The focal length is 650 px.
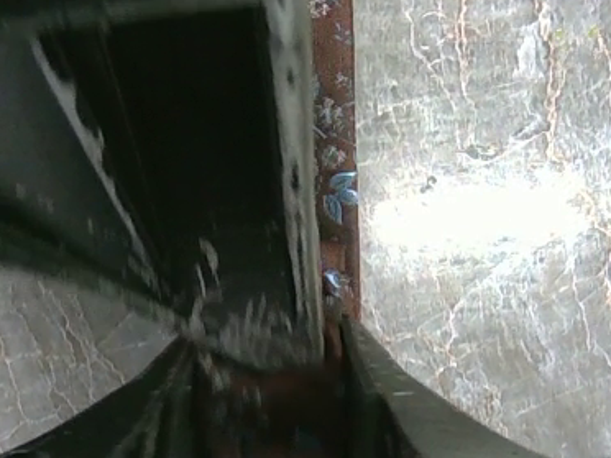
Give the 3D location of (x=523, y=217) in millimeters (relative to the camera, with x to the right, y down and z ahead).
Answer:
(50, -3, 149)

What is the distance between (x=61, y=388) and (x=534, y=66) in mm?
133

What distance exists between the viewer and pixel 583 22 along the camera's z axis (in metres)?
0.137

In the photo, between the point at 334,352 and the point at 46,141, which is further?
the point at 334,352

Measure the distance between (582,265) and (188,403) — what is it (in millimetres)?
98

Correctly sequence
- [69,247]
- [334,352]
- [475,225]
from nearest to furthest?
[69,247]
[334,352]
[475,225]

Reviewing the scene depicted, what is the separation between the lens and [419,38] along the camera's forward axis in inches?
5.38

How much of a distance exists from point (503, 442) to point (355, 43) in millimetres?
87

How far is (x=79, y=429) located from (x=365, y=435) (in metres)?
0.045

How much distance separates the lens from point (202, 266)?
0.096 metres

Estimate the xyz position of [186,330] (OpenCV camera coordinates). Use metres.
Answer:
(-0.020, 0.017, 0.105)

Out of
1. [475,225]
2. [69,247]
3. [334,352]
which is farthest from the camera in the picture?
[475,225]

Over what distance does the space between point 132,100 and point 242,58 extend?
1.4cm

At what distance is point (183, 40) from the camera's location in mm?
69

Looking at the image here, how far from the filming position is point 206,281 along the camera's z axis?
9.9 cm

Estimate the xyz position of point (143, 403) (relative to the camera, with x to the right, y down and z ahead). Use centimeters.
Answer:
(-2.4, 2.6, 9.4)

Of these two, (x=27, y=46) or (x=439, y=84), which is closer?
(x=27, y=46)

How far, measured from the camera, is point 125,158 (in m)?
0.079

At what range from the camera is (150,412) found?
0.091m

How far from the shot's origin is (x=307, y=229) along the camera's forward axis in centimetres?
9.0

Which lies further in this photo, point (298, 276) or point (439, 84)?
point (439, 84)

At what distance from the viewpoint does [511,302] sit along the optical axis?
0.510 ft
